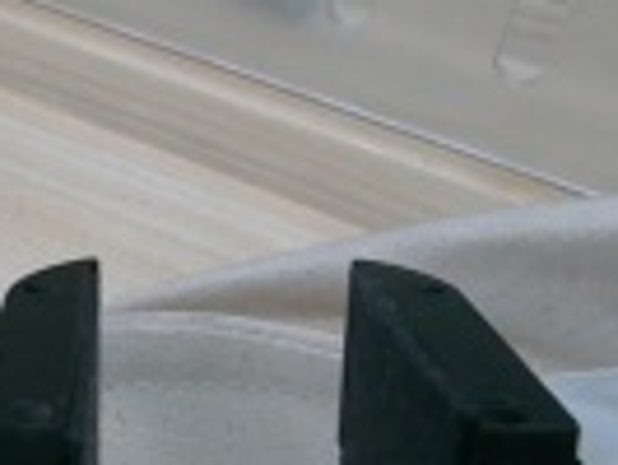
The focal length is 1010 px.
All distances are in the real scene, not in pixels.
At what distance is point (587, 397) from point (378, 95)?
0.092 metres

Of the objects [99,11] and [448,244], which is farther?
[99,11]

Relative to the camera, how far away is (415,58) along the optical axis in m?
0.231

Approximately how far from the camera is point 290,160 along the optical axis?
0.810 ft

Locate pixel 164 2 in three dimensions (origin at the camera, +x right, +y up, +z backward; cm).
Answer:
(-3.7, 5.8, -25.4)

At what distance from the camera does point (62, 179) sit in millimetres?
241

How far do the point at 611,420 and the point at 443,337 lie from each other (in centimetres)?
10.3

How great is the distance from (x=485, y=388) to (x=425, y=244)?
0.095 meters

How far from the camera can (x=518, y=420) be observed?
0.249ft

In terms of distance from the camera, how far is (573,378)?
0.597 feet

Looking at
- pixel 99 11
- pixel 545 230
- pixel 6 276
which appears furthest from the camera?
pixel 99 11

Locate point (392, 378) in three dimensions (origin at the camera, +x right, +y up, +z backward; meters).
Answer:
(0.007, -0.013, -0.090)

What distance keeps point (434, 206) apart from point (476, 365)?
0.157m

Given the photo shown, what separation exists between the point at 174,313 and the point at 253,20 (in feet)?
0.308

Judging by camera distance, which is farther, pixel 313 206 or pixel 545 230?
pixel 313 206

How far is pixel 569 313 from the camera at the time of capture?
0.573 feet

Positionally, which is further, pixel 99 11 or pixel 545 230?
pixel 99 11

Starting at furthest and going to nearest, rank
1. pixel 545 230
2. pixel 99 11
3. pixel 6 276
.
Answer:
pixel 99 11, pixel 6 276, pixel 545 230

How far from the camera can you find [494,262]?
0.564ft

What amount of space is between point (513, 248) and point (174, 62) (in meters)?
0.126

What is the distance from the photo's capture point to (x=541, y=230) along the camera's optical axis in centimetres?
16.7

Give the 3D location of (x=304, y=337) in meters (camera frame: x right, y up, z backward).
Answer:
(-0.001, -0.019, -0.182)

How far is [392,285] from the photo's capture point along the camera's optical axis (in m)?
0.101
